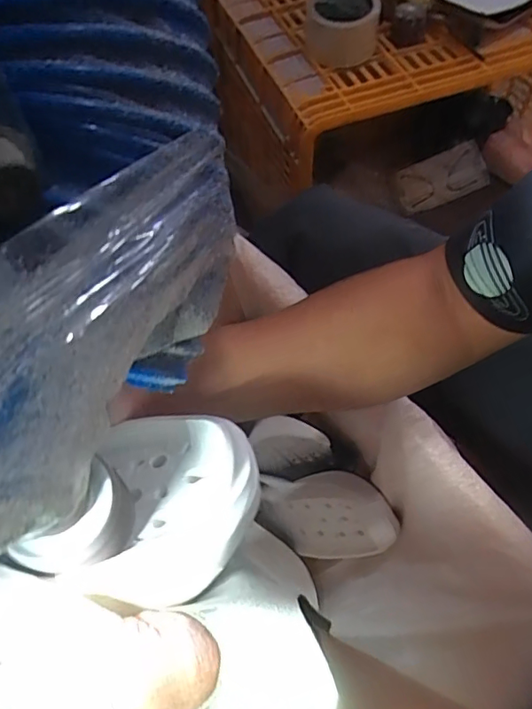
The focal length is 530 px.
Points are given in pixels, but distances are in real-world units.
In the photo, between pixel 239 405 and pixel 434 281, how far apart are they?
15.9 cm

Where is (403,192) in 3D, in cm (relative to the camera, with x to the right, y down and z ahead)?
(29.1, -34.1, 110.0)

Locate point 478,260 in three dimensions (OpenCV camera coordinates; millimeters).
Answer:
(136, -61, 334)

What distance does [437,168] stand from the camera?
3.634 ft

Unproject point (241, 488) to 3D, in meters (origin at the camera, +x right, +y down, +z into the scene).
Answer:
(-0.012, 0.065, 0.255)

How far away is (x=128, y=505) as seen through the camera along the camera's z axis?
0.265 metres

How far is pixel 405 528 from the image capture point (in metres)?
0.563

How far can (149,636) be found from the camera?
0.226m

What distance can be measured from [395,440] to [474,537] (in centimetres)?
10.4

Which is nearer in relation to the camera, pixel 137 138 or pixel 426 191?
pixel 137 138

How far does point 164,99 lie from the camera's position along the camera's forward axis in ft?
0.577

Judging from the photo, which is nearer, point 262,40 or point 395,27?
point 395,27

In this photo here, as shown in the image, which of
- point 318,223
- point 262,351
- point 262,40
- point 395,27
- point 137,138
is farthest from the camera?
point 262,40

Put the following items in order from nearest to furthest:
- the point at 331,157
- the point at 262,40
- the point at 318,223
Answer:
the point at 318,223 → the point at 262,40 → the point at 331,157

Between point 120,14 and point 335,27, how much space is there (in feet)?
2.018

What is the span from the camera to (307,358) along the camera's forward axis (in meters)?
0.338

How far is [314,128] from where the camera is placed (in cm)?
64.3

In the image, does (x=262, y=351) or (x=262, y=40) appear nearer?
(x=262, y=351)

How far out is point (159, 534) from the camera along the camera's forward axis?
25.5 centimetres

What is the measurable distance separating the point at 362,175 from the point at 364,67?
0.362 m

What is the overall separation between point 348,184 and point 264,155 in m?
0.224

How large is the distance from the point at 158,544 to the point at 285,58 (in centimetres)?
69.9

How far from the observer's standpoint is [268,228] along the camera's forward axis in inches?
20.86
